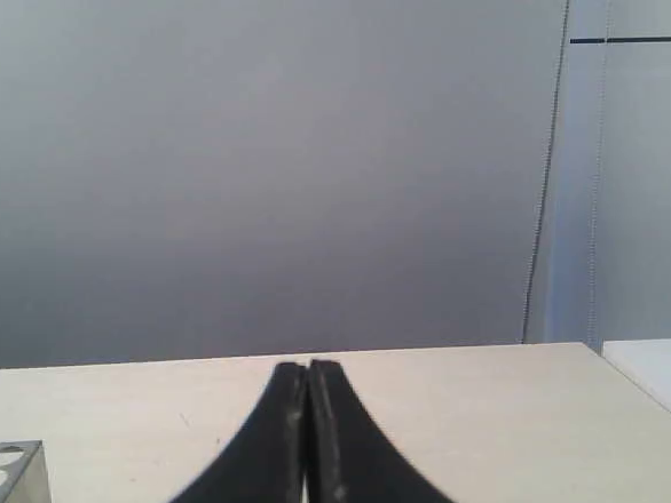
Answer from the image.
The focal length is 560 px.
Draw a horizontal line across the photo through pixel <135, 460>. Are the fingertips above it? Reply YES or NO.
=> YES
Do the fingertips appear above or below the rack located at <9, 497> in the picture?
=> above
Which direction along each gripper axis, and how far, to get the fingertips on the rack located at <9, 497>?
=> 18.2 cm left; 19.3 cm down; 17.5 cm forward
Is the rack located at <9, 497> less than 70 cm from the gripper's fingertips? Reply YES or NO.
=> YES
